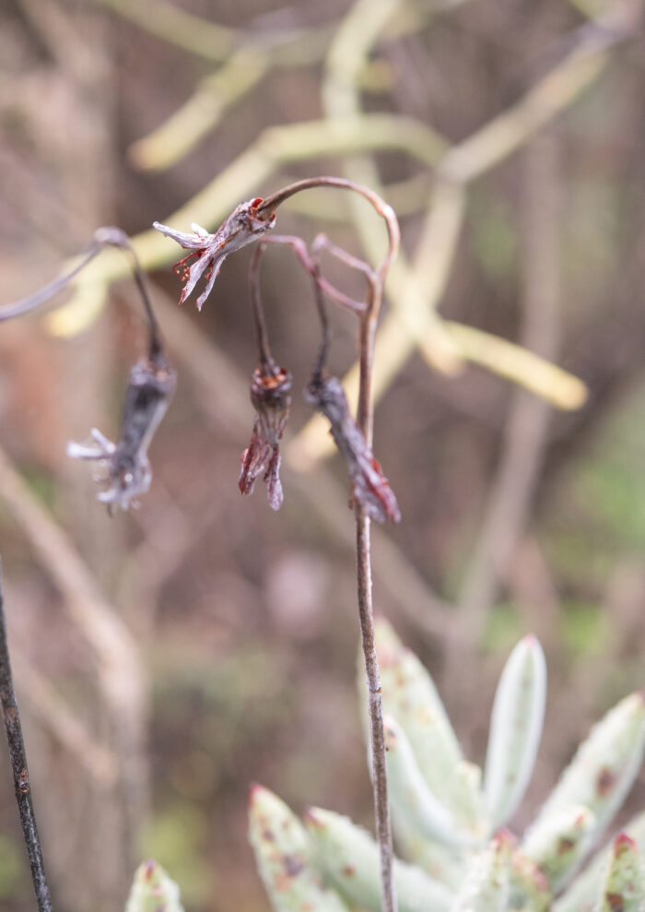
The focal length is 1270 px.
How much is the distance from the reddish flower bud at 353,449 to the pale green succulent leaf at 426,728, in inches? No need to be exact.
Just about 4 in.
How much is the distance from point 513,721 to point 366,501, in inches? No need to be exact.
Just about 3 in.
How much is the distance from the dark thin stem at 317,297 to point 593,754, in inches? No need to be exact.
Just about 5 in.
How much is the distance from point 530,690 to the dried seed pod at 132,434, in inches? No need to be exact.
Just about 4 in.
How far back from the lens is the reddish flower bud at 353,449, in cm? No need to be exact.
Close to 17 cm.
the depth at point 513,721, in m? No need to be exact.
The camera is 0.24 m from point 513,721.
